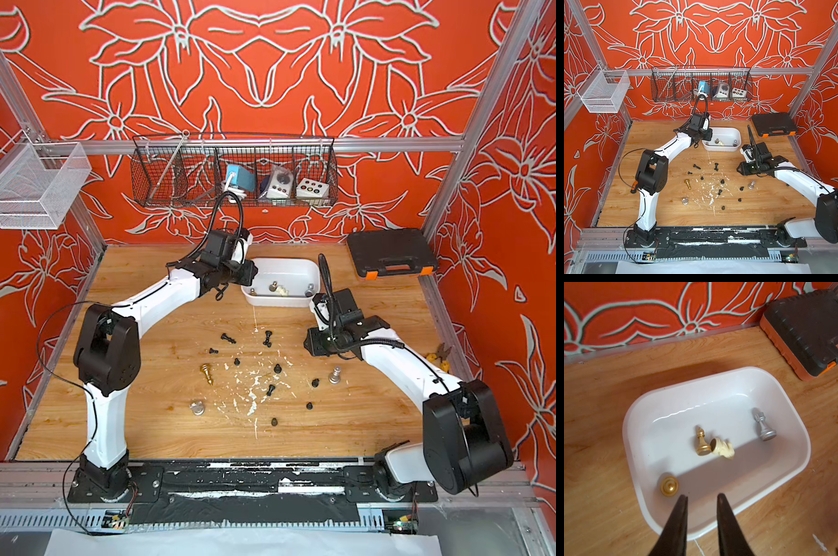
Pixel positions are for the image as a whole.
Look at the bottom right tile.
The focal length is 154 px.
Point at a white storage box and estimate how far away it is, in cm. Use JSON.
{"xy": [716, 388], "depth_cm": 26.1}
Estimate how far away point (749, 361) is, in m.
0.350
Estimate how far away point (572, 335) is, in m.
0.251
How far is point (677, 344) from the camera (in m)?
0.318
